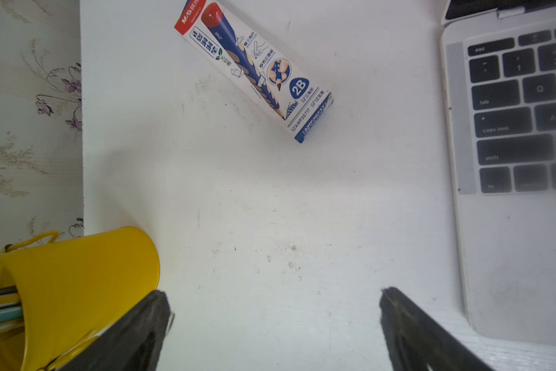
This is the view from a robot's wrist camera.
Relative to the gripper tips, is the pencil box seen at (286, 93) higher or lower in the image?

higher

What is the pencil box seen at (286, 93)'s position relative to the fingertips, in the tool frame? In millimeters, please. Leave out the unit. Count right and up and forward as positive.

10, 57, 145

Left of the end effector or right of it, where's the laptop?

right

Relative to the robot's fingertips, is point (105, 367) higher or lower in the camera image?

lower

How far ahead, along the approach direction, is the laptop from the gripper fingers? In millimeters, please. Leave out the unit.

115

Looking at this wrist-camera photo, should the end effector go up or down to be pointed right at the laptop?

up

